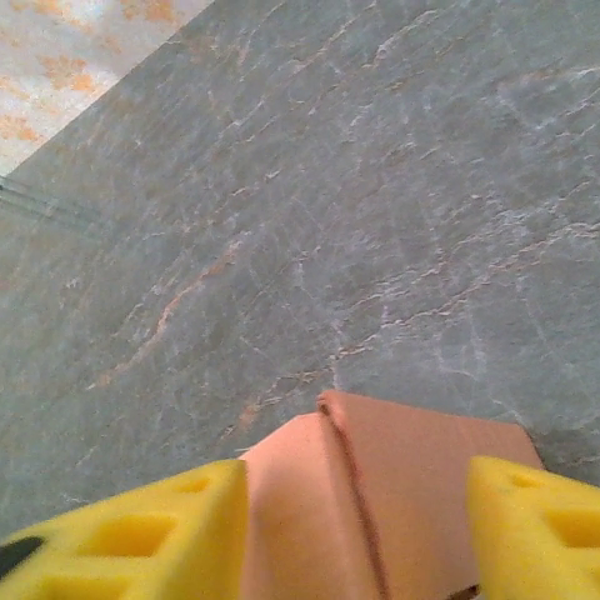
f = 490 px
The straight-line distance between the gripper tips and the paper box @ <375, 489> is 0.4 cm.
